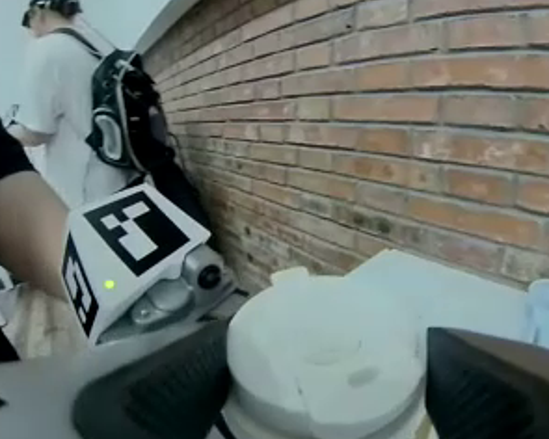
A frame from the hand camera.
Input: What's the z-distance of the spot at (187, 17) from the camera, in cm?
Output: Roughly 98.7 cm from the viewpoint.
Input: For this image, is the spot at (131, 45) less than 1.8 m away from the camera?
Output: Yes
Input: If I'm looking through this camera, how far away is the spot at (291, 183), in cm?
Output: Approximately 72.6 cm.
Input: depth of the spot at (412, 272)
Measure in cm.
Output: 44.3 cm, roughly.
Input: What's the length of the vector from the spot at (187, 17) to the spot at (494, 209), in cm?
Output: Somewhere around 125.3 cm.
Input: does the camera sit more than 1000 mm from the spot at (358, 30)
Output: No
